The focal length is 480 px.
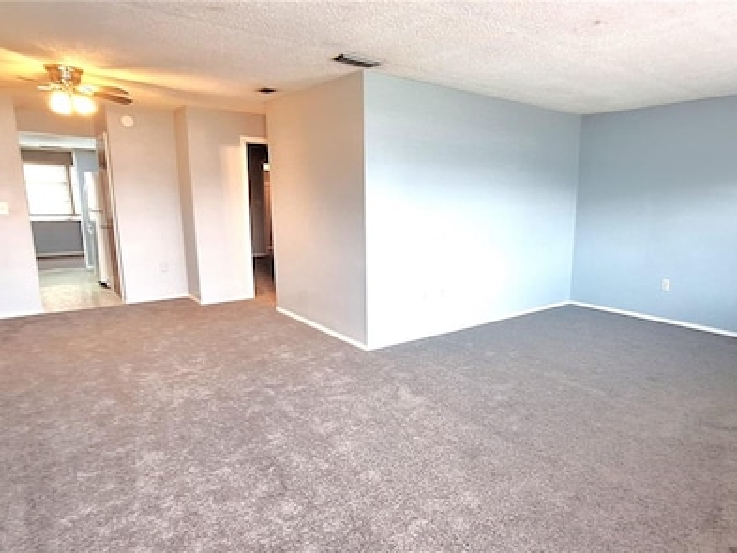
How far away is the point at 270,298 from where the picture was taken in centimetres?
610

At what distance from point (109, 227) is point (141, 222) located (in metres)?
0.71

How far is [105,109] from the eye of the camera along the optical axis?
18.3 ft

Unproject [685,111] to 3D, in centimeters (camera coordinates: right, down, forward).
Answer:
(310, -162, 419)

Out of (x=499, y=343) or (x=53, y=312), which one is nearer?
(x=499, y=343)

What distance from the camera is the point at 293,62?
3.48m

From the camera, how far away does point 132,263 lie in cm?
599

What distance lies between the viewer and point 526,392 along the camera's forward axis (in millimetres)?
3052

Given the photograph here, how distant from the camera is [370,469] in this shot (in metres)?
2.29

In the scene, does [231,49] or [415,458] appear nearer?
[415,458]

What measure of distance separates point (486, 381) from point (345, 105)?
2399mm

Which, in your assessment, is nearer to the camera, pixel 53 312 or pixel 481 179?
pixel 481 179

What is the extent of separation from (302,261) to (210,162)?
1.83 metres

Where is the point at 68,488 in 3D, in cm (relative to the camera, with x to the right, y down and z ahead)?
(-127, 93, 233)

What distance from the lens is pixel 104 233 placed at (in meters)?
6.74

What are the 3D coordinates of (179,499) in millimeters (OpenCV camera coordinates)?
(-772, 944, 2175)

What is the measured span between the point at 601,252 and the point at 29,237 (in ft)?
20.2

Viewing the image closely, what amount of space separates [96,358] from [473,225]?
329cm

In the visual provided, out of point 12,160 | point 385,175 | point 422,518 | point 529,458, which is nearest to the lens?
point 422,518

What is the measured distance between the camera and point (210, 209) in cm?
587

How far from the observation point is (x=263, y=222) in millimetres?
10484

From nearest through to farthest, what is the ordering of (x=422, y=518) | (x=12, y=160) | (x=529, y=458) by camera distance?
1. (x=422, y=518)
2. (x=529, y=458)
3. (x=12, y=160)

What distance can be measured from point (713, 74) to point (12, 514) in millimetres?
4755
